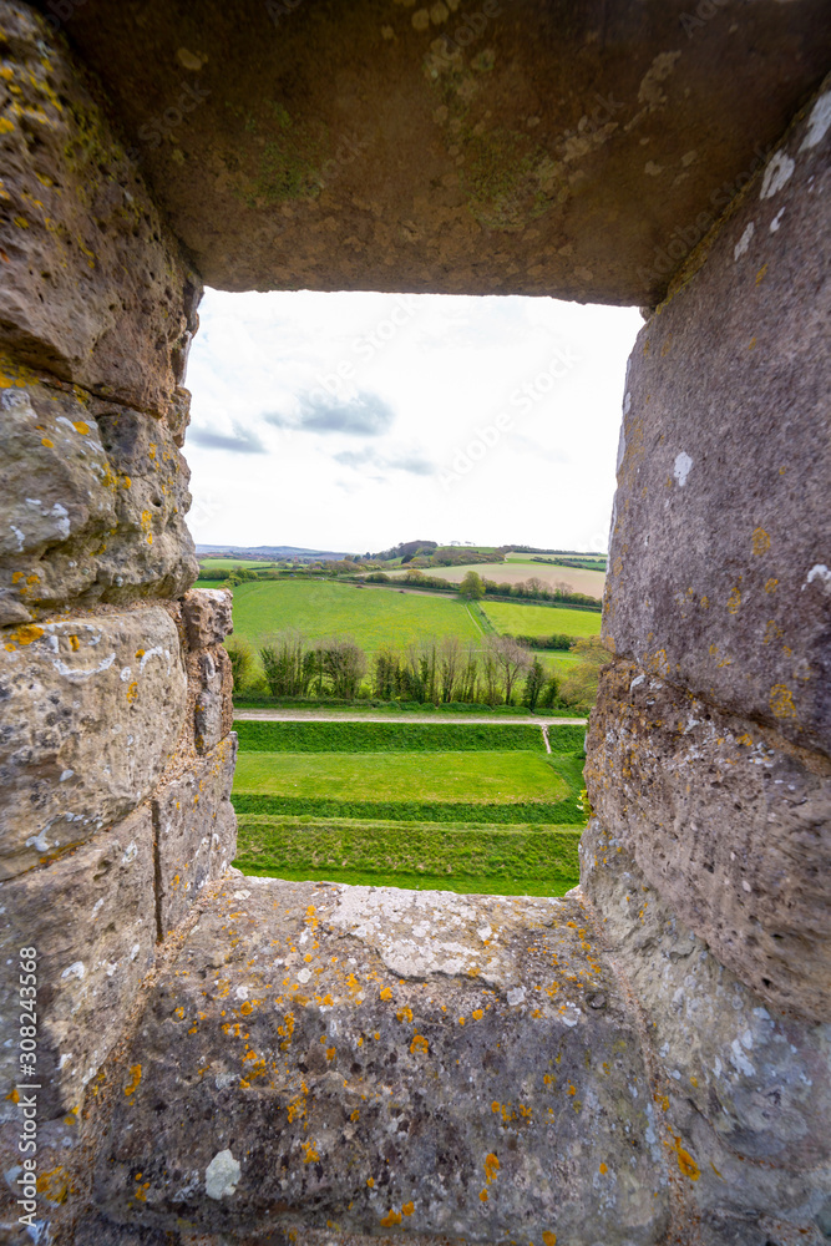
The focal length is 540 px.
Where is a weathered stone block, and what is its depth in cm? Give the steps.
Location: (196, 831)
Endpoints: (166, 931), (228, 737)
Apparent size = √((228 − 166)² + (931 − 737)²) = 204 px
True size ≈ 35.0 cm
Depth = focal length × true size / apparent size = 540 × 35.0 / 204 = 92.6 cm
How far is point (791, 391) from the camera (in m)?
0.80
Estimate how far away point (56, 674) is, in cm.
80.1
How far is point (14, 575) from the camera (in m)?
0.79
